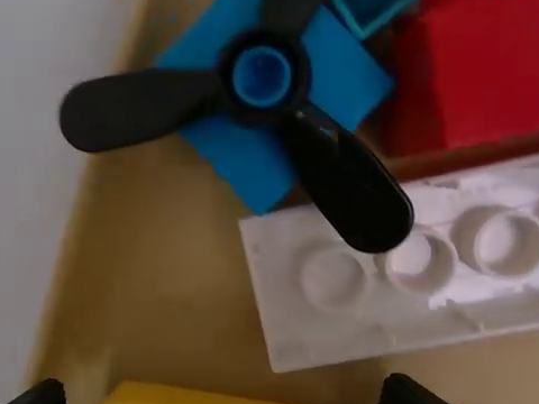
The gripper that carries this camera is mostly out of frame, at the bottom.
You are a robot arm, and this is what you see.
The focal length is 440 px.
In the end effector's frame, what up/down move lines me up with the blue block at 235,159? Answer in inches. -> 2.0 up
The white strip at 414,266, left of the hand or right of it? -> right
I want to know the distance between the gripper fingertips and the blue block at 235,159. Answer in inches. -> 2.0
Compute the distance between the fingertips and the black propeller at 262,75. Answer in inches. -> 2.6
